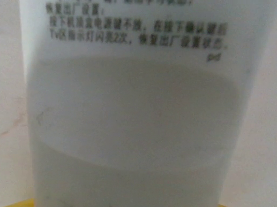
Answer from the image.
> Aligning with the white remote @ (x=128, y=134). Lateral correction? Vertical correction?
Right by 3 mm and up by 50 mm
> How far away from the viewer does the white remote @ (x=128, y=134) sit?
47 mm
